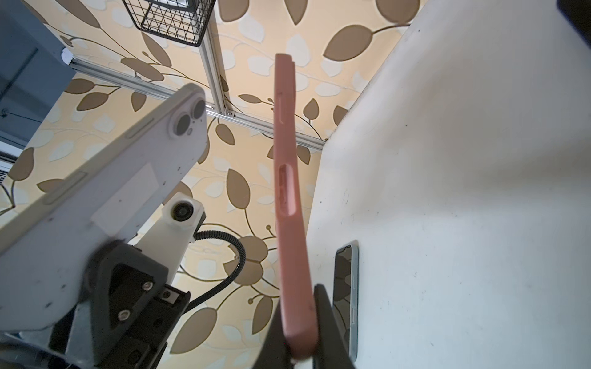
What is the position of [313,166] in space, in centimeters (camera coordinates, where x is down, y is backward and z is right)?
(-4.9, -86.0, 4.7)

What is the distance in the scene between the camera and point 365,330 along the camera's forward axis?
26.7cm

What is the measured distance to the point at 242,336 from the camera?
2.169ft

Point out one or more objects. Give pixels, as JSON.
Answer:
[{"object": "empty pink case", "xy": [288, 191]}]

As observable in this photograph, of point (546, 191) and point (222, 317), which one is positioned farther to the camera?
point (222, 317)

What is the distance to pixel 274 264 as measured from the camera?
73.7 cm

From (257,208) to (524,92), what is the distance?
72.1 centimetres

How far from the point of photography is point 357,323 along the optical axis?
0.289 m

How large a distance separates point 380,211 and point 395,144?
9.7cm

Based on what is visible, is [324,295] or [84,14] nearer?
[324,295]

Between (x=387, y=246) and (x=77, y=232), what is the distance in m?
0.283

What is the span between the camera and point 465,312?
0.157 metres

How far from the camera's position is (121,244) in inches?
5.22

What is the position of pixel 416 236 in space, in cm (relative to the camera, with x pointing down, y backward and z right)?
(5.8, -22.3, 12.3)

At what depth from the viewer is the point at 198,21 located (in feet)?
1.066

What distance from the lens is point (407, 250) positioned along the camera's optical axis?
232mm

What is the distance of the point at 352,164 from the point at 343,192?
2.47 inches

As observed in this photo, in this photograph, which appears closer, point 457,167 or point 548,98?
point 548,98
